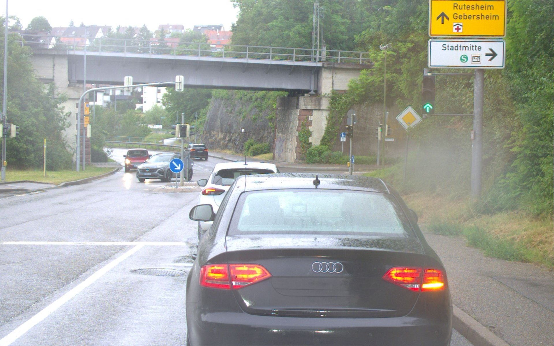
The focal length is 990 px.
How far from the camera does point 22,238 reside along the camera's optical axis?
716 inches

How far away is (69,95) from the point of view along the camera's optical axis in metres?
66.0

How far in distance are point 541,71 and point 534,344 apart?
52.7 feet

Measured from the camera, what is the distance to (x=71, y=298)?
10465 mm

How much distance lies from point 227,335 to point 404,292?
1078 millimetres

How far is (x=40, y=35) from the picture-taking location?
74707mm

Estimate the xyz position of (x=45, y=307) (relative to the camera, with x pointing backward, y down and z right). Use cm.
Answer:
(-980, 136, -228)

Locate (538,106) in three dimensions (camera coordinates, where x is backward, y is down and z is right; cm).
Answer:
(-1965, -125, 524)

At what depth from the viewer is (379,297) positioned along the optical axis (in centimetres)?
571

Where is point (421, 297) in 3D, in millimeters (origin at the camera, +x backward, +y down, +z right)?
(-5838, 754, 867)

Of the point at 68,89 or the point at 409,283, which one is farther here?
the point at 68,89

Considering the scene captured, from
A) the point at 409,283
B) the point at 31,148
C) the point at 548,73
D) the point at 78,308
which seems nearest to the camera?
the point at 409,283

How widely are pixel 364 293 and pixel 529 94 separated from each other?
17310 millimetres

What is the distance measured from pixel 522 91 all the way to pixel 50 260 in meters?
12.3

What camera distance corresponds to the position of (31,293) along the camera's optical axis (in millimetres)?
10848

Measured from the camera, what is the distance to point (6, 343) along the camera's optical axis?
7.90 m

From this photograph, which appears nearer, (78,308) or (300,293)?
(300,293)

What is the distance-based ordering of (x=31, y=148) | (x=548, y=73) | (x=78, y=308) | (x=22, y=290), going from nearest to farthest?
(x=78, y=308) < (x=22, y=290) < (x=548, y=73) < (x=31, y=148)

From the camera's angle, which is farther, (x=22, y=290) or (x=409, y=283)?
(x=22, y=290)

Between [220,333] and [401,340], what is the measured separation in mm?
1057

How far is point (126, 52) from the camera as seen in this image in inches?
3000

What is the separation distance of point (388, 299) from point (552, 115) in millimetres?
13639

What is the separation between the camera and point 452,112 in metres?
26.8
